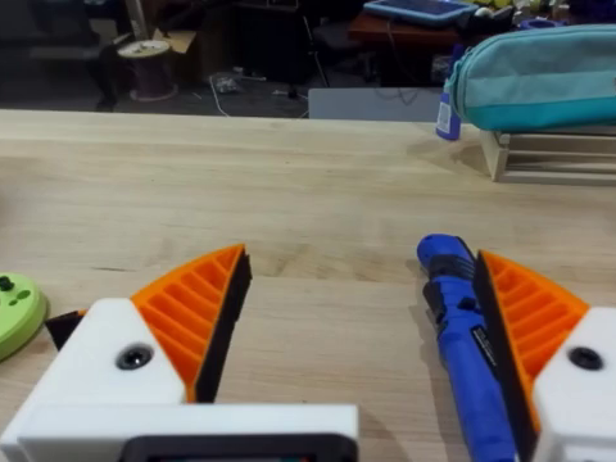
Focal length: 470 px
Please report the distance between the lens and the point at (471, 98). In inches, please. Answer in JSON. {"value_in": 19}
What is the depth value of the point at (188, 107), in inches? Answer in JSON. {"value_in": 108}
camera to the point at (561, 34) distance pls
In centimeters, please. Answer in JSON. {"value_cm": 45}
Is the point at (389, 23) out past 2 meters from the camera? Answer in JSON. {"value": false}
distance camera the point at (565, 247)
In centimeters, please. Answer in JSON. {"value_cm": 42}
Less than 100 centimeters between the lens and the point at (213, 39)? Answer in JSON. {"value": false}
